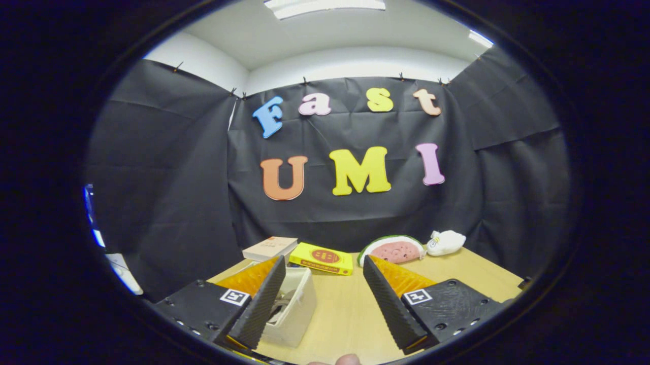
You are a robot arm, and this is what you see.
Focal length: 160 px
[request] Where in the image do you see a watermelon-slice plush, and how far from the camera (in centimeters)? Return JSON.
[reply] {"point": [392, 249], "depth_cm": 61}
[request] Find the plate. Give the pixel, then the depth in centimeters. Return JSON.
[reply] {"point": null, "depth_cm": null}
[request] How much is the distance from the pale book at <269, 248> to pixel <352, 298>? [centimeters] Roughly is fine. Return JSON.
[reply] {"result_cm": 45}
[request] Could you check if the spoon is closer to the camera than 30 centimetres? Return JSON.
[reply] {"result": null}
